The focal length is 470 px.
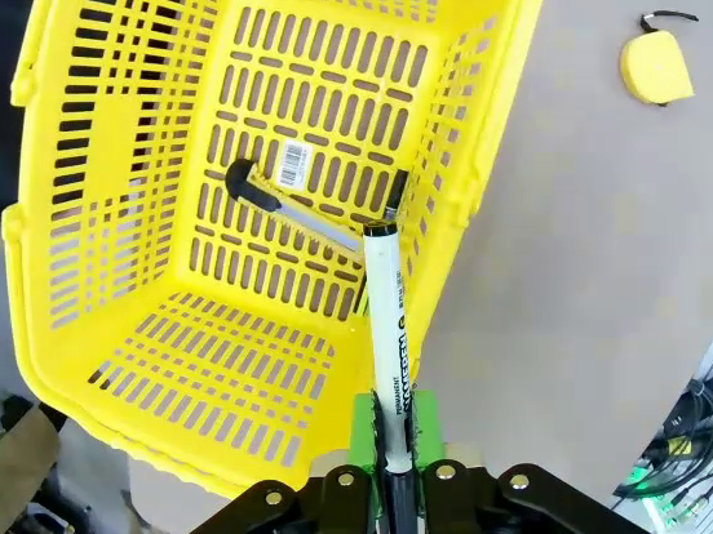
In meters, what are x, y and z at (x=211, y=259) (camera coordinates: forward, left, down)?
(0.425, 0.136, -0.007)

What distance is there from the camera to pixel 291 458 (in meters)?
0.295

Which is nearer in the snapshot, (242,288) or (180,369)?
(180,369)

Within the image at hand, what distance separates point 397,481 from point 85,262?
285 mm

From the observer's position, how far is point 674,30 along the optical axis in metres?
0.298

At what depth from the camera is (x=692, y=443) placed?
1.792ft

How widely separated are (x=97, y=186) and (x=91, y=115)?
0.174 feet

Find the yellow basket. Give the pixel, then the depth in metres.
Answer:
(111, 160), 0.296 metres

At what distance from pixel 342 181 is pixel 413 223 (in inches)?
5.16

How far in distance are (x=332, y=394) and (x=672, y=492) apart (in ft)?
2.052

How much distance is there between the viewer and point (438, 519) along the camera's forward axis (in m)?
0.085

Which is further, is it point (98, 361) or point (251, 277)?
point (251, 277)

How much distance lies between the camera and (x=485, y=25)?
0.210 meters

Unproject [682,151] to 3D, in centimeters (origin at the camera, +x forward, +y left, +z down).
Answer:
(33.1, -28.5, -10.4)

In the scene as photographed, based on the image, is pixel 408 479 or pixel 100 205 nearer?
pixel 408 479

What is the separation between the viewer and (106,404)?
0.288 metres

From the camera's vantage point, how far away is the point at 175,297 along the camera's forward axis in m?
0.413

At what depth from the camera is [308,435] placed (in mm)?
315

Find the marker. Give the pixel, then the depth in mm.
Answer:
(388, 342), 129 mm
